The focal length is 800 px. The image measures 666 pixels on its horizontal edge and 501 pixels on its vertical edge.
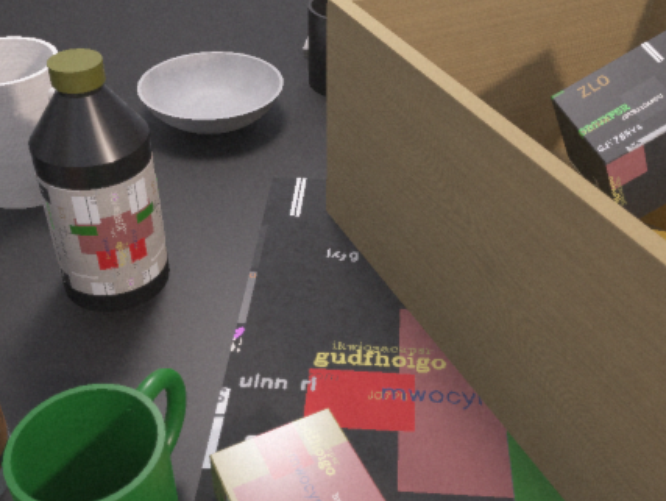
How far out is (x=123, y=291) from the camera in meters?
0.52

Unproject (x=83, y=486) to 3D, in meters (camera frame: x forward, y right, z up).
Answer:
(0.406, -0.123, -0.116)

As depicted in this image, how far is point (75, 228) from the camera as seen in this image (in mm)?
484

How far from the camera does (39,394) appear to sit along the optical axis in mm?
475

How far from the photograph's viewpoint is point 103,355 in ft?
1.64

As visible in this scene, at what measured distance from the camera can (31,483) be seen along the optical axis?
0.37 meters

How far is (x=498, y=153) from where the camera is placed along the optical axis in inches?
15.04

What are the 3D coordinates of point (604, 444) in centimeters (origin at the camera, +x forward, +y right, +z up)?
(37.3, 12.6, -9.0)

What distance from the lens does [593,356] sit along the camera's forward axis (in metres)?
0.36

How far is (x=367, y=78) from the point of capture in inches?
19.11

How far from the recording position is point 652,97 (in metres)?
0.46
